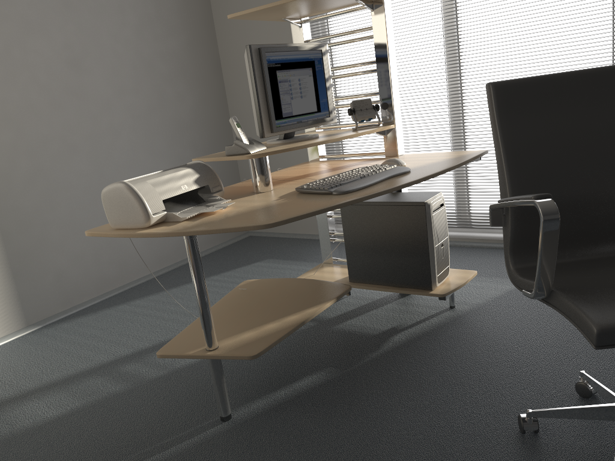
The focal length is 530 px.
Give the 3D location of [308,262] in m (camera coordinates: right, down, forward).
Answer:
(0.01, 0.22, 3.57)

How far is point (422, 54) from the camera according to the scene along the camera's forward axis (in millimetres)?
3345

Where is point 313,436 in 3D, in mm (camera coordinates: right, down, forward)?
(21, 679, 1752)

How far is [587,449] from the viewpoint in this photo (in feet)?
5.00

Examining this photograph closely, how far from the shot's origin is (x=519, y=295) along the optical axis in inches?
103

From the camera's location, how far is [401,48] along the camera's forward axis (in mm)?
3407

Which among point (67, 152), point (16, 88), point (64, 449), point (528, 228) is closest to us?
point (528, 228)

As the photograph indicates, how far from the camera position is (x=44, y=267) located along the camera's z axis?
10.2 feet

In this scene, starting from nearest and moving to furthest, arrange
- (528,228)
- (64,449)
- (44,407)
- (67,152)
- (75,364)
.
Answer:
(528,228), (64,449), (44,407), (75,364), (67,152)

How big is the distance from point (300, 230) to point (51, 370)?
85.3 inches

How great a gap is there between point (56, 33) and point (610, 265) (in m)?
3.09

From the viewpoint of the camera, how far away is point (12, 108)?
2.93m

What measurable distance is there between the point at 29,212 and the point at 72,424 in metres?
1.48

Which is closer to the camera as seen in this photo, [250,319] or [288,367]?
[250,319]

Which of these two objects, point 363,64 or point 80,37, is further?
point 80,37

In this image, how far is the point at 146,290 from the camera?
3.47 metres

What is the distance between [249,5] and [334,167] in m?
2.02

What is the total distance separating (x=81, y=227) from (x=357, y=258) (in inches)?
69.7

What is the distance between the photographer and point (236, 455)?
5.61 feet

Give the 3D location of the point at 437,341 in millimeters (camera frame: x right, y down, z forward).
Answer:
(552, 473, 2263)

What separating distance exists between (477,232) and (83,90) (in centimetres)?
266

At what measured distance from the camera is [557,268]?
1.57 meters

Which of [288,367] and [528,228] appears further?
[288,367]
